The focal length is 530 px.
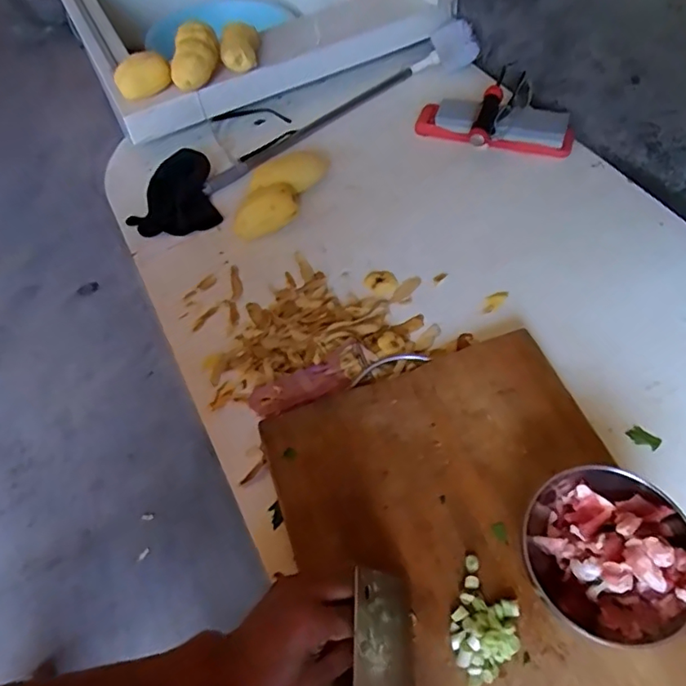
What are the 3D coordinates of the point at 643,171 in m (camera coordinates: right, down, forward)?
(0.434, -0.248, 0.765)

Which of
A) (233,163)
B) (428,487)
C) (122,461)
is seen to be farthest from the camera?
(122,461)

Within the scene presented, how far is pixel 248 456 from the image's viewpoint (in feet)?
1.942

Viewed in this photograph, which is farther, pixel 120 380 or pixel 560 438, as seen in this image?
pixel 120 380

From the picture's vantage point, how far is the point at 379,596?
525mm

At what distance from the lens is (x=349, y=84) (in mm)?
952

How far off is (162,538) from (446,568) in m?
1.092

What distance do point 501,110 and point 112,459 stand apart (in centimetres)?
133.9

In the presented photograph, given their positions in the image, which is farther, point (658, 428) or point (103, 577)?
point (103, 577)

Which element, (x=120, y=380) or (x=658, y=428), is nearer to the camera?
(x=658, y=428)

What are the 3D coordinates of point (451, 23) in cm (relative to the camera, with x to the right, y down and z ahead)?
(19.2, -56.7, 94.1)

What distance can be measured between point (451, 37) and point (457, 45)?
2.3cm

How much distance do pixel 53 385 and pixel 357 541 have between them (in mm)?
1528

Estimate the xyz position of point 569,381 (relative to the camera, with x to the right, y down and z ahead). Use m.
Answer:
(0.263, 0.045, 0.615)

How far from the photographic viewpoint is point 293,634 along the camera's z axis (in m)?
0.394

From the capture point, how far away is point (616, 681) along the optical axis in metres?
0.438

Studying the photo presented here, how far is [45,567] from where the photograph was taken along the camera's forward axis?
1.342m

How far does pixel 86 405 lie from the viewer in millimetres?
1647

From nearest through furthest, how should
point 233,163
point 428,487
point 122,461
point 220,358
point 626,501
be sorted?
point 626,501 → point 428,487 → point 220,358 → point 233,163 → point 122,461

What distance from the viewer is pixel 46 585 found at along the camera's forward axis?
1.307m

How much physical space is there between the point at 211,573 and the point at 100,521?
35.1 centimetres

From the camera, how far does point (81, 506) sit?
1456mm

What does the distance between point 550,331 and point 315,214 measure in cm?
37.3
